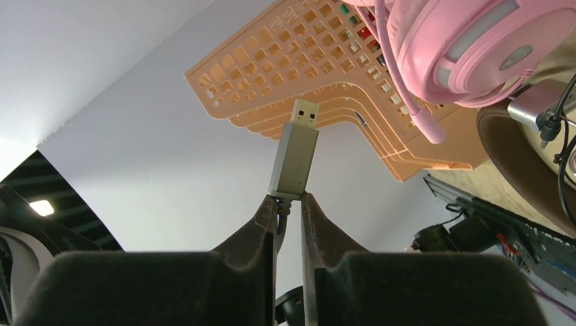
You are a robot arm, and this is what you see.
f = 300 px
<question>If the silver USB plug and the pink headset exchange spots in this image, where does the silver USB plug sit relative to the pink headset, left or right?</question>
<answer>Right</answer>
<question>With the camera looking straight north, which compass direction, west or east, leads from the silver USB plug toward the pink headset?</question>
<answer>East</answer>
